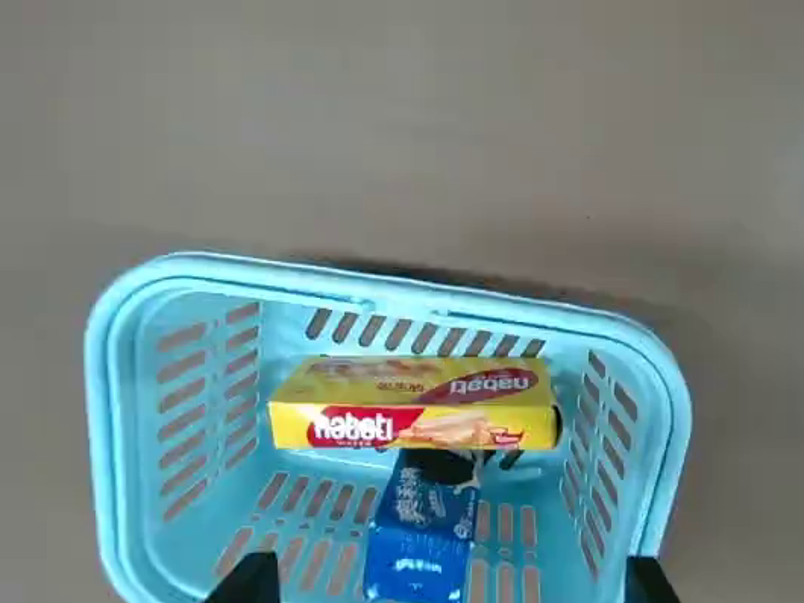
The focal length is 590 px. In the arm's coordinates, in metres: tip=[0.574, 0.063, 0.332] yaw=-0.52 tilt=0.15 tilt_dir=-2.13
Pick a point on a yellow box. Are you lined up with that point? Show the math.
Yellow box: at (486, 403)
Spot straight below the gripper: (485, 321)
Offset right in the picture: about 0.003 m
Offset up in the picture: about -0.041 m
Picture right, in the arm's axes = (cos(yaw), sin(yaw)) = (cos(-0.52), sin(-0.52)) = (0.868, -0.497)
Picture up, in the arm's axes = (-sin(yaw), cos(yaw)) = (0.497, 0.868)
Move = offset right * picture right + offset up * picture up = 0.003 * (0.868, -0.497) + (-0.041) * (0.497, 0.868) = (-0.018, -0.037) m
New position = tip + move = (0.574, 0.063) + (-0.018, -0.037) = (0.556, 0.026) m
Length of the move = sqrt((-0.018)^2 + (-0.037)^2) = 0.041 m
Lined up (within 0.02 m)? 0.041 >= 0.02, so no
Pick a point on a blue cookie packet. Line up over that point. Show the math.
Blue cookie packet: at (420, 527)
Spot straight below the gripper: (485, 321)
Offset right in the picture: about -0.034 m
Offset up in the picture: about -0.090 m
Picture right, in the arm's axes = (cos(yaw), sin(yaw)) = (cos(-0.52), sin(-0.52)) = (0.868, -0.497)
Picture up, in the arm's axes = (-sin(yaw), cos(yaw)) = (0.497, 0.868)
Move = offset right * picture right + offset up * picture up = -0.034 * (0.868, -0.497) + (-0.090) * (0.497, 0.868) = (-0.074, -0.061) m
New position = tip + move = (0.574, 0.063) + (-0.074, -0.061) = (0.500, 0.002) m
Length of the move = sqrt((-0.074)^2 + (-0.061)^2) = 0.096 m
Lined up to begin with (within 0.02 m)? 0.096 >= 0.02, so no
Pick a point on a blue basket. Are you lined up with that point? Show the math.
Blue basket: at (196, 334)
Spot straight below the gripper: (485, 321)
Offset right in the picture: about -0.183 m
Offset up in the picture: about 0.012 m, after correcting for the viewing angle (in raw pixels, the point is below the landing spot)
Picture right, in the arm's axes = (cos(yaw), sin(yaw)) = (cos(-0.52), sin(-0.52)) = (0.868, -0.497)
Picture up, in the arm's axes = (-sin(yaw), cos(yaw)) = (0.497, 0.868)
Move = offset right * picture right + offset up * picture up = -0.183 * (0.868, -0.497) + 0.012 * (0.497, 0.868) = (-0.153, 0.101) m
New position = tip + move = (0.574, 0.063) + (-0.153, 0.101) = (0.421, 0.164) m
Length of the move = sqrt((-0.153)^2 + 0.101^2) = 0.183 m
Lined up (within 0.02 m)? 0.183 >= 0.02, so no
